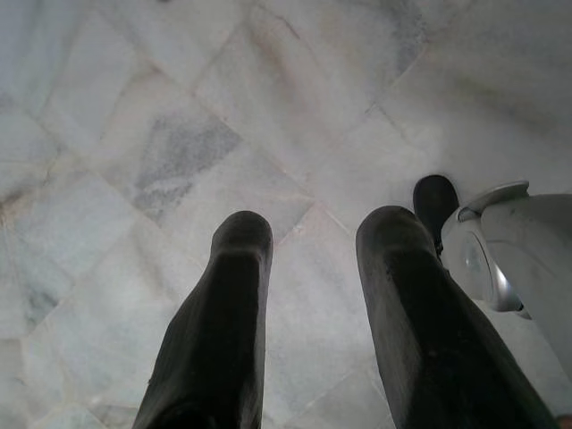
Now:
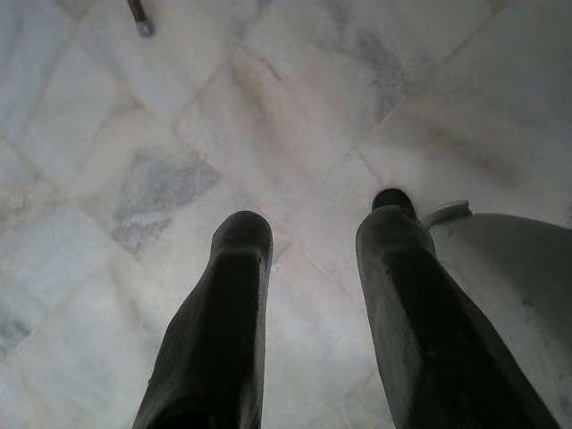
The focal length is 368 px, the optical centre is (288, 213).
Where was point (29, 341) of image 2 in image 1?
[57, 312]
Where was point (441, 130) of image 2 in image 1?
[464, 80]
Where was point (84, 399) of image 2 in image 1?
[111, 367]
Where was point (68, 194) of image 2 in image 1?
[90, 164]
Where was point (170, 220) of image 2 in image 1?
[191, 185]
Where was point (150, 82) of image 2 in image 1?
[168, 47]
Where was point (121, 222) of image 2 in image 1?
[142, 190]
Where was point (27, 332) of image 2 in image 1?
[55, 303]
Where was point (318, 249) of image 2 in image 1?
[340, 208]
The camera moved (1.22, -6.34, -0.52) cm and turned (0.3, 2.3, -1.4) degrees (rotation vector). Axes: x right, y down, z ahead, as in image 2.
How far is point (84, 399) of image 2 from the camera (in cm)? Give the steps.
In image 1: (111, 367)
Lens distortion: small
Corrected for the turn = (111, 367) rotated by (-0.3, -2.3, 1.4) degrees = (88, 368)
Disparity in y = 368 - 399 = -31 px
Pixels from centre = 368 - 213 = 155 px
Depth = (focal length * move down - pixels from centre * move ahead) / disparity = (368 * (-6.34) - 155 * (-0.52)) / (-31) = (-2333.12 - (-80.6)) / (-31) = -2252.52 / (-31) = 72.7 cm
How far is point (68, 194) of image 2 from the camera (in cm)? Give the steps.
In image 1: (90, 164)
Lens distortion: small
Corrected for the turn = (90, 164) rotated by (-0.3, -2.3, 1.4) degrees = (72, 160)
Disparity in y = 160 - 194 = -34 px
Pixels from centre = 160 - 213 = -53 px
Depth = (focal length * move down - pixels from centre * move ahead) / disparity = (368 * (-6.34) - (-53) * (-0.52)) / (-34) = (-2333.12 - 27.56) / (-34) = -2360.68 / (-34) = 69.4 cm
